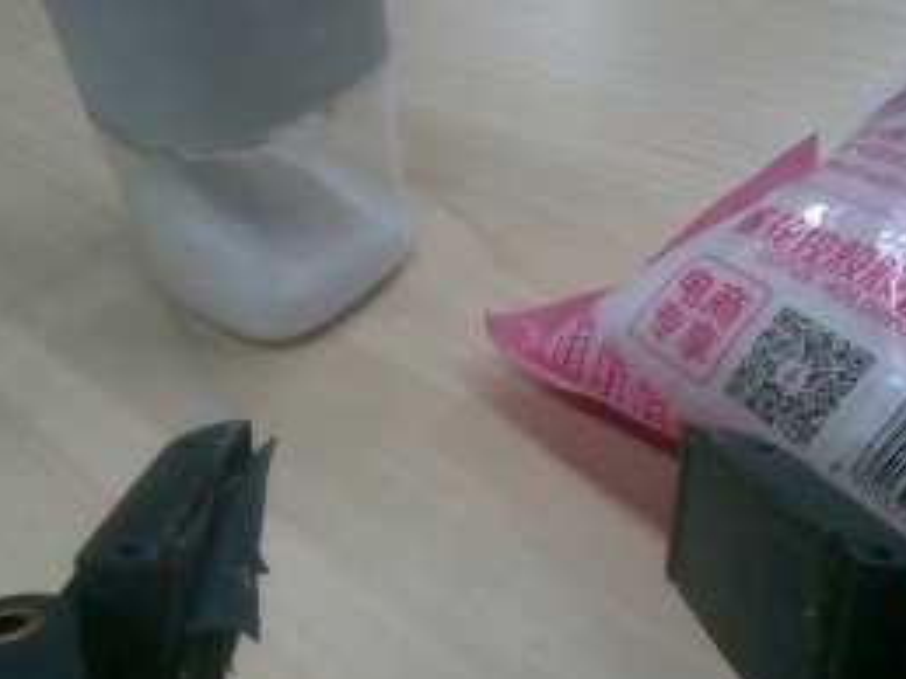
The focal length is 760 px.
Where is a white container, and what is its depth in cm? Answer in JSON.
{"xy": [232, 89], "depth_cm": 17.0}
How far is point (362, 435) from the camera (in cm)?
20.4
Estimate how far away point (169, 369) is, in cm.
23.1
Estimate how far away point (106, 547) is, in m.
0.068
